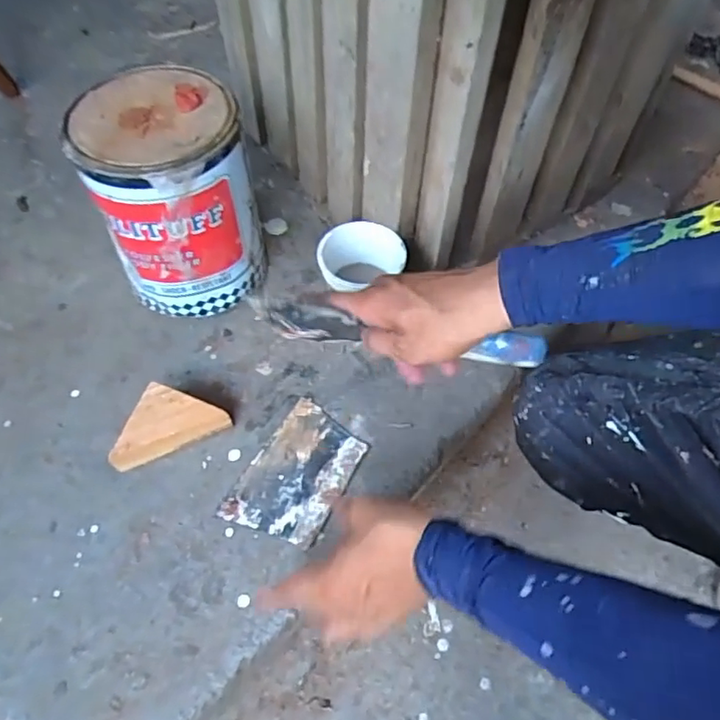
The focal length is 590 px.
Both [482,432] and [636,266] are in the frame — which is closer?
[636,266]

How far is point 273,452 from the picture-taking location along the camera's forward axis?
0.594m

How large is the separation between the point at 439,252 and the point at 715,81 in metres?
0.655

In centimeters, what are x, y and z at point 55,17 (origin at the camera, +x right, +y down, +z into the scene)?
(-53.0, -59.6, 102.1)

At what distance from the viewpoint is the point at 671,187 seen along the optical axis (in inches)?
32.31

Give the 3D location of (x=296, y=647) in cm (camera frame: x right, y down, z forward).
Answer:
(-6.4, 28.8, 58.7)

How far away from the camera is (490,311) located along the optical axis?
407 mm

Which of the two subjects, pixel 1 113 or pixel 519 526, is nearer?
pixel 519 526

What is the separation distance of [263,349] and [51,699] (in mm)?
373

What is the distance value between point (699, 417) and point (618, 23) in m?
0.362

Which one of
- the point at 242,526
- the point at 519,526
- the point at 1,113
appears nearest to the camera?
the point at 242,526

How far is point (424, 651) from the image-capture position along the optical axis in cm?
60.2

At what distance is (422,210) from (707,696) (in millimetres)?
508

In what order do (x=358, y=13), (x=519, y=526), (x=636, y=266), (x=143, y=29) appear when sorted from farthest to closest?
(x=143, y=29) → (x=519, y=526) → (x=358, y=13) → (x=636, y=266)

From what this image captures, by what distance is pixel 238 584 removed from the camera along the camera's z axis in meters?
0.539

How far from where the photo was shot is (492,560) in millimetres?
367

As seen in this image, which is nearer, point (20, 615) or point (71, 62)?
point (20, 615)

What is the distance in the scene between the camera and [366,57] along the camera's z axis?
0.524 metres

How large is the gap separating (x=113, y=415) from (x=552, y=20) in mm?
548

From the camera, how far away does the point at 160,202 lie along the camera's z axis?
0.537m

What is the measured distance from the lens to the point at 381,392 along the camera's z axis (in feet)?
2.074

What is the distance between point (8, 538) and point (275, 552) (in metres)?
0.252

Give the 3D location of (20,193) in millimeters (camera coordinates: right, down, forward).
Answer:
(-458, -225, 790)
